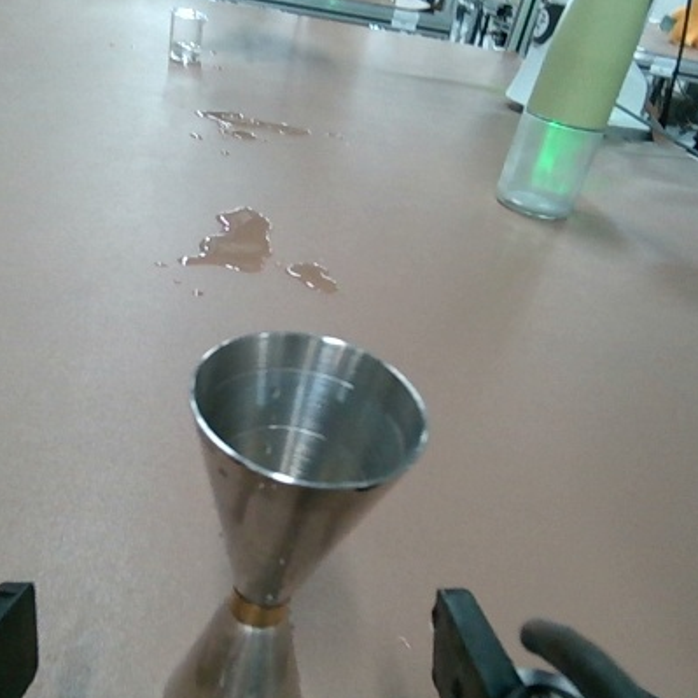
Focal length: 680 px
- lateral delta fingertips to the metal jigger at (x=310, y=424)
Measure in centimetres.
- For the metal jigger at (x=310, y=424): 1.8 centimetres to the right.
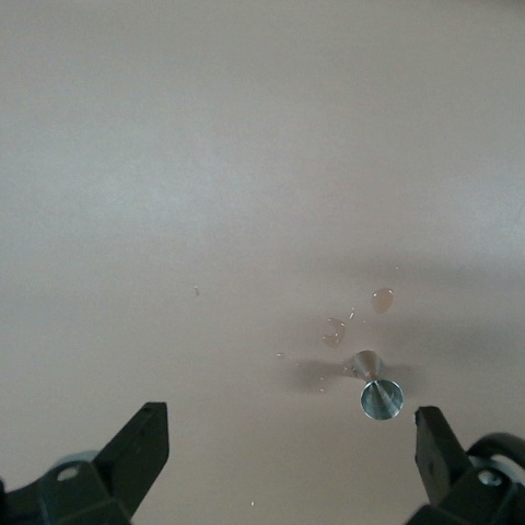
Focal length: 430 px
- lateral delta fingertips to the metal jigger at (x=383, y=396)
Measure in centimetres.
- For the metal jigger at (x=383, y=396): 8.2 centimetres to the right.
